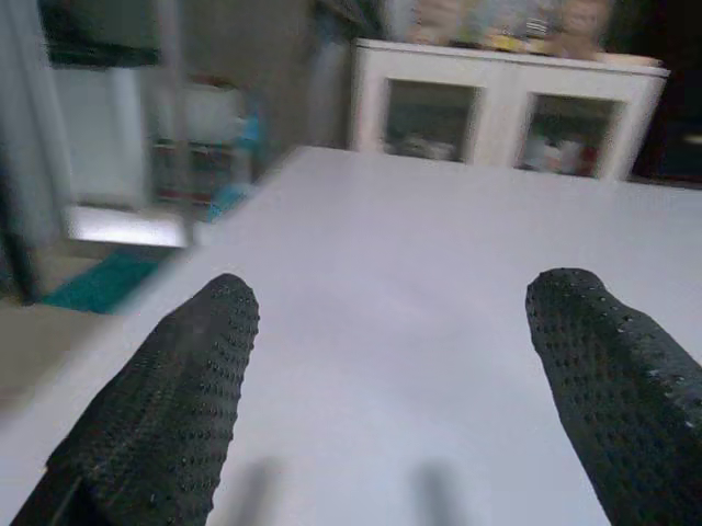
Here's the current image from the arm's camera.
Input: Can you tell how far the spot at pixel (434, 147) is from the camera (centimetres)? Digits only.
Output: 104.8
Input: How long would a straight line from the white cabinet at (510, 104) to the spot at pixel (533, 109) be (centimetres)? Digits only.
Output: 7.3
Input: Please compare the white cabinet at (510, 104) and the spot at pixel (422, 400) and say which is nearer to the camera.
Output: spot at pixel (422, 400)
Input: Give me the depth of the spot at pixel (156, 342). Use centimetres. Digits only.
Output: 7.2
